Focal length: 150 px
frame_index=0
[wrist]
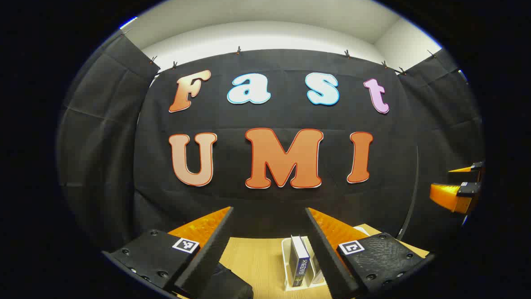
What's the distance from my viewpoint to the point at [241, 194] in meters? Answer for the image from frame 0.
about 0.717 metres
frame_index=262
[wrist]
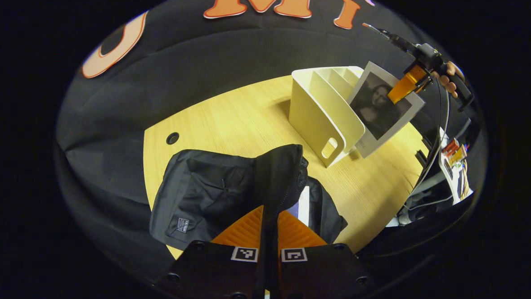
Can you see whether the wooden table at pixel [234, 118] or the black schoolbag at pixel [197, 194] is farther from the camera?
the wooden table
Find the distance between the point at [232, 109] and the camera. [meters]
about 0.536 metres
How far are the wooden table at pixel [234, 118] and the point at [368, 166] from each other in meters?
about 0.525 metres
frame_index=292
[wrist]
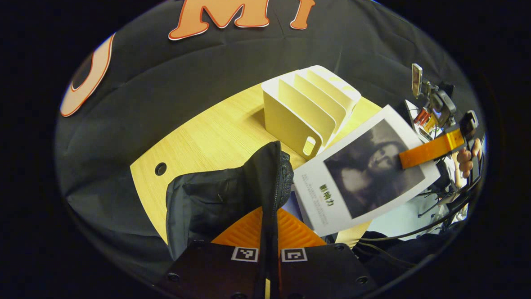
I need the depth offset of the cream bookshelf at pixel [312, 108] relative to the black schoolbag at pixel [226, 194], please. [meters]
about 0.071 metres
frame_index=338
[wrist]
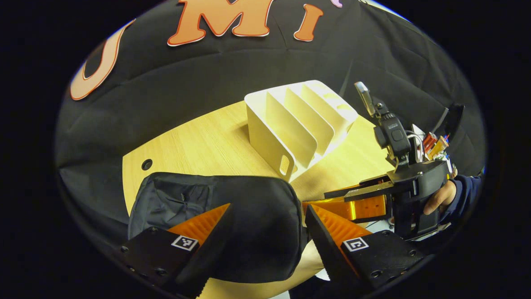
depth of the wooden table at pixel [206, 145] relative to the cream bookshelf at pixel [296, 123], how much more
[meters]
about 0.139 metres
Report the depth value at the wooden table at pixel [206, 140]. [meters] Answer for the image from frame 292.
about 0.519 metres
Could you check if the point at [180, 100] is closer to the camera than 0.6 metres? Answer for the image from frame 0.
nope
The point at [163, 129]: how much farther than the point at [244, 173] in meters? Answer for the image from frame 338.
about 0.088 metres
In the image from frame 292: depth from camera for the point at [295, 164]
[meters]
about 0.464 metres
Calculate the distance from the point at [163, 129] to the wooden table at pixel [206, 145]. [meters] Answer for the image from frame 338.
about 0.258 metres
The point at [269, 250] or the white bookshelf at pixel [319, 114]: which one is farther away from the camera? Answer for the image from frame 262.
the white bookshelf at pixel [319, 114]
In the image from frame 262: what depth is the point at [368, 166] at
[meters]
about 0.398 metres
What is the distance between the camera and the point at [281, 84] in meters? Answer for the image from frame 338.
about 0.753 metres
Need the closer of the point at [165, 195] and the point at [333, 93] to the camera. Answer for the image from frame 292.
the point at [165, 195]
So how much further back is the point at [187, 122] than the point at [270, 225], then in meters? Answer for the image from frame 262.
about 0.417 metres
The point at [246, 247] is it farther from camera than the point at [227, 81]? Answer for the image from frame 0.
nope
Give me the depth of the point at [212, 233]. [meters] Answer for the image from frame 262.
about 0.269 metres
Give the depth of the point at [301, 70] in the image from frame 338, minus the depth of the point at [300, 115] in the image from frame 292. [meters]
0.239 metres
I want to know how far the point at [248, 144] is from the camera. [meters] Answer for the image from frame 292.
about 0.507 metres
